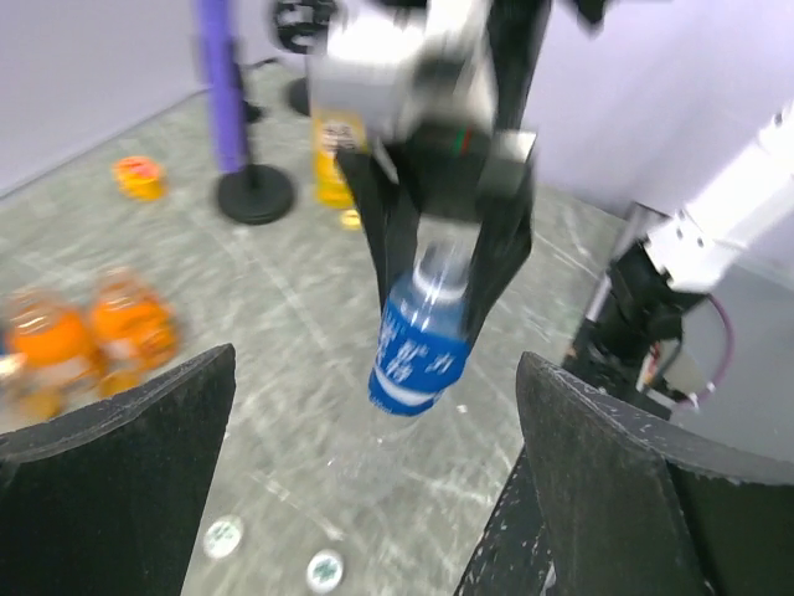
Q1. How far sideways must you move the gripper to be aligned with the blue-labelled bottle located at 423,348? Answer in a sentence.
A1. The lateral move that lines the hand up with the blue-labelled bottle located at 423,348 is 2.0 centimetres right.

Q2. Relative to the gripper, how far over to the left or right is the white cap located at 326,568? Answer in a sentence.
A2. Relative to the jaws, the side-to-side position of the white cap located at 326,568 is 5.2 centimetres left.

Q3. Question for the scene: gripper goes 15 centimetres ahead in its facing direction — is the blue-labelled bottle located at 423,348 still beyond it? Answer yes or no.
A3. no

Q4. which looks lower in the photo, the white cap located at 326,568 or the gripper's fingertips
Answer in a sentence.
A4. In the photo, the white cap located at 326,568 appears lower than the gripper's fingertips.

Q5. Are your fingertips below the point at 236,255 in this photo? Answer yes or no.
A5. Yes.

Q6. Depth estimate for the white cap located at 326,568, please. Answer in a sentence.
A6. The camera sees the white cap located at 326,568 at a depth of 40.8 centimetres.

